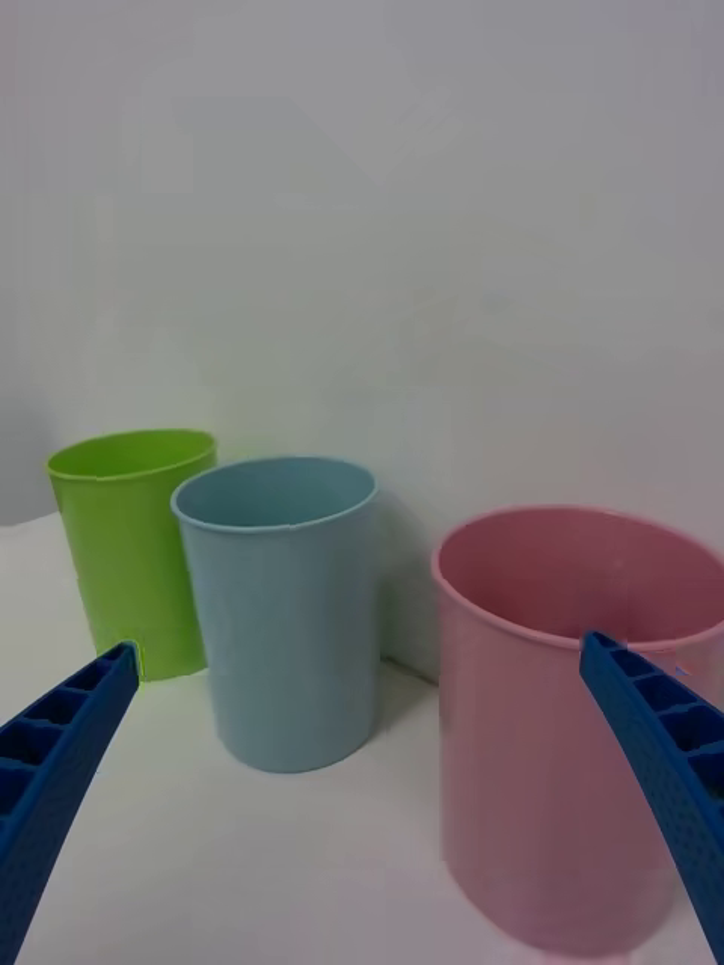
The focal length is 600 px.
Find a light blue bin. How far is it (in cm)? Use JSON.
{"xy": [288, 618], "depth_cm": 42.9}
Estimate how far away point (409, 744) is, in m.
0.508
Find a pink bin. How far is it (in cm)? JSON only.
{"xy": [560, 724], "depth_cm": 28.8}
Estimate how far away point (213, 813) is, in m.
0.447
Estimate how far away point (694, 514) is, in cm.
37.7
